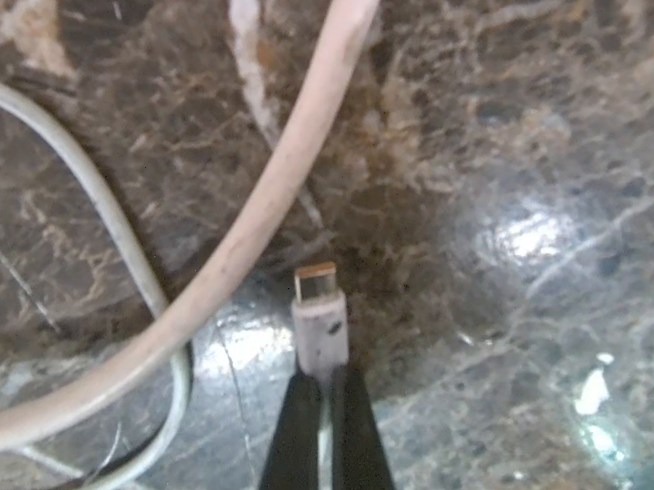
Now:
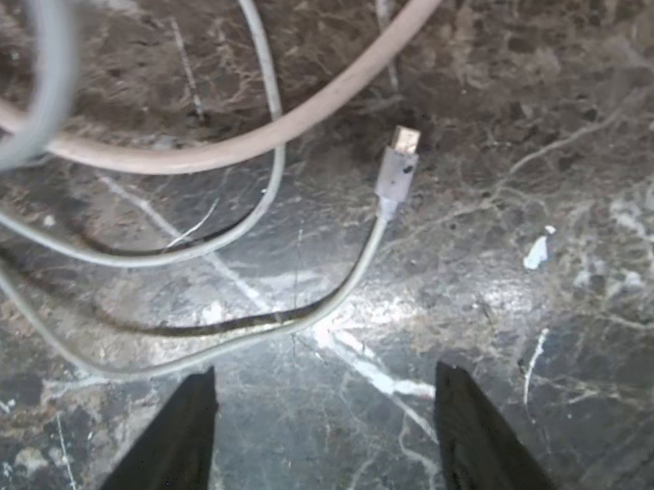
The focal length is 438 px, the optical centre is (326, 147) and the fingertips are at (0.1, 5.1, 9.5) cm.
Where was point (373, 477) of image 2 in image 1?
out of view
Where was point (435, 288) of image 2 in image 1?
[455, 466]
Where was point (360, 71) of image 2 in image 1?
[249, 230]
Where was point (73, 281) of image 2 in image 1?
out of view
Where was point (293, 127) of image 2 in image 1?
[177, 334]
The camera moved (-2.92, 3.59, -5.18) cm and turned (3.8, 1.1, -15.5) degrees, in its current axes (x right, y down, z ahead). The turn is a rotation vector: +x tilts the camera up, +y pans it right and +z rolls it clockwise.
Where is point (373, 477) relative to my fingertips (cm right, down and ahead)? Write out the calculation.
Match in image 1: out of view, so can't triangulate
Depth ≈ 16.5 cm
Right of the camera ≈ 1.8 cm
Down from the camera ≈ 11.7 cm
Offset = (right, down, depth) - fingertips = (1.8, 11.7, 16.5) - (0.1, 5.1, 9.5) = (1.7, 6.6, 7.0) cm
Between the fingers? no
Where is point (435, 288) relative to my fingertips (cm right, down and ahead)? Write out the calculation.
Match in image 1: (455, 466)
Lens distortion: small
With the camera's turn undone = (455, 466) rotated by (-3.8, -1.1, 15.5) degrees = (354, 535)
Disparity in y = 535 - 288 = 247 px
Pixels from centre = 535 - 147 = 388 px
Depth = (focal length · move down - pixels from centre · move ahead) / disparity = (438 · 3.59 - 388 · (-5.18)) / 247 = (1572.42 - (-2009.84)) / 247 = 3582.26 / 247 = 14.5 cm
Right of the camera ≈ 3.6 cm
Down from the camera ≈ 4.4 cm
Offset = (right, down, depth) - fingertips = (3.6, 4.4, 14.5) - (0.1, 5.1, 9.5) = (3.5, -0.7, 5.0) cm
Between the fingers? no
